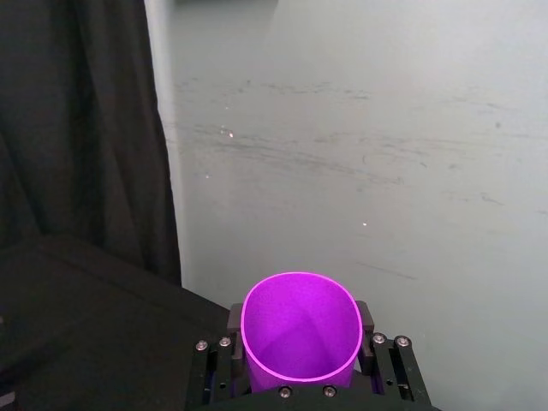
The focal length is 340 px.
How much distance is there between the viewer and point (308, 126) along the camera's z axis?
2.127 ft

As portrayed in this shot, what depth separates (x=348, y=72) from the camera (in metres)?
0.572

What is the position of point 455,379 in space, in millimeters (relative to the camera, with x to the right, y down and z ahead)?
(364, 347, 666)

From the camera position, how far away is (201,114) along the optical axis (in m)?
0.786

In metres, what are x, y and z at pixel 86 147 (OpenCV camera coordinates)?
(-0.409, -0.128, 0.736)

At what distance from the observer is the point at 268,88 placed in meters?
0.667

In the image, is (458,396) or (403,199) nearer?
(403,199)

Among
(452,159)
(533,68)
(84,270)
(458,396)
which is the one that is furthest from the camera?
(458,396)

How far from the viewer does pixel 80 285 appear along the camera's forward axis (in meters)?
0.555

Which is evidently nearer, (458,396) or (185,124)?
(458,396)

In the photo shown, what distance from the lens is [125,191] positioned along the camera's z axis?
824 mm

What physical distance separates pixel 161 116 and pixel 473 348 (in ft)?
2.770

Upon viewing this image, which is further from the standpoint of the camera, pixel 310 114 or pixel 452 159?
pixel 310 114

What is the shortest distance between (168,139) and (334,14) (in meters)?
0.501

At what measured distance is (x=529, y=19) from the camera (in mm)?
429

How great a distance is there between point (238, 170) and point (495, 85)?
0.510m

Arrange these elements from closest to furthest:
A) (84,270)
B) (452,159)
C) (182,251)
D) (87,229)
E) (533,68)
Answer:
(533,68)
(452,159)
(84,270)
(87,229)
(182,251)

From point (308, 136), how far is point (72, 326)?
1.643 feet

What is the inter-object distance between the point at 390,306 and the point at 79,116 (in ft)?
2.492

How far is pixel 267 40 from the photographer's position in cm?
63.3

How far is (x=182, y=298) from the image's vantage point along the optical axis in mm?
522

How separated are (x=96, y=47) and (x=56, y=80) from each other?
4.16 inches

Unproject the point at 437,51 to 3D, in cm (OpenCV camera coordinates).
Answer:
(24.3, -22.8, 49.3)
